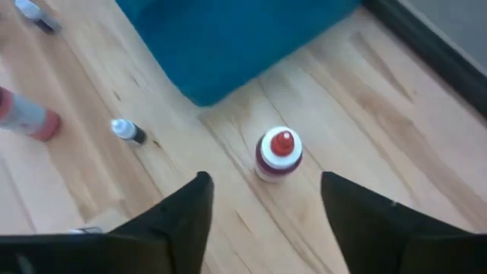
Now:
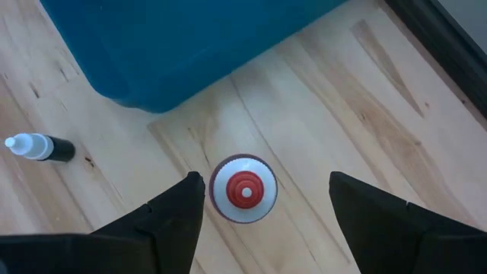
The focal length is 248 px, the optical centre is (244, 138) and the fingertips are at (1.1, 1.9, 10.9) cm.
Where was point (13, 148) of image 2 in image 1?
[115, 127]
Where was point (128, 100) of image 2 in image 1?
[189, 91]
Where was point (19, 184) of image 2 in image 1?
[106, 160]
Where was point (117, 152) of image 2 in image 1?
[176, 136]
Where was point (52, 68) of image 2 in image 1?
[128, 79]
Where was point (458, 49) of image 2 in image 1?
[435, 49]
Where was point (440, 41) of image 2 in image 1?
[421, 43]
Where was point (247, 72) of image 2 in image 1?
[271, 75]
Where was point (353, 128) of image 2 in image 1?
[356, 113]
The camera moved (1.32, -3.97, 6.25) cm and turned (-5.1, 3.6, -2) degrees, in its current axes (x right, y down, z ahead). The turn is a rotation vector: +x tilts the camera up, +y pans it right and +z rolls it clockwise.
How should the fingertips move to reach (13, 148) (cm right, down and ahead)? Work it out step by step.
Match in image 1: (115, 127)
Lens distortion: small
With the camera's turn undone = (115, 127) rotated by (5.1, -3.6, 2) degrees = (94, 99)
Disparity in x = 94 - 13 = 81 px
Pixels from centre = 94 - 244 = -150 px
Depth = (focal length · move right - pixels from centre · move ahead) / disparity = (248 · 1.32 - (-150) · 6.25) / 81 = (327.36 - (-937.5)) / 81 = 1264.86 / 81 = 15.6 cm
Right of the camera ≈ -14.7 cm
Down from the camera ≈ 0.6 cm
Offset = (right, down, depth) - fingertips = (-14.7, 0.6, 15.6) - (1.1, 1.9, 10.9) = (-15.8, -1.3, 4.7) cm
Between the fingers? no
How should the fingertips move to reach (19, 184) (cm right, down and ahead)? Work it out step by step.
Match in image 1: (106, 160)
Lens distortion: small
With the camera's turn undone = (106, 160) rotated by (5.1, -3.6, 2) degrees = (85, 133)
Disparity in x = 85 - 19 = 66 px
Pixels from centre = 85 - 244 = -159 px
Depth = (focal length · move right - pixels from centre · move ahead) / disparity = (248 · 1.32 - (-159) · 6.25) / 66 = (327.36 - (-993.75)) / 66 = 1321.11 / 66 = 20.0 cm
Right of the camera ≈ -18.4 cm
Down from the camera ≈ 3.7 cm
Offset = (right, down, depth) - fingertips = (-18.4, 3.7, 20.0) - (1.1, 1.9, 10.9) = (-19.5, 1.8, 9.1) cm
Between the fingers? no
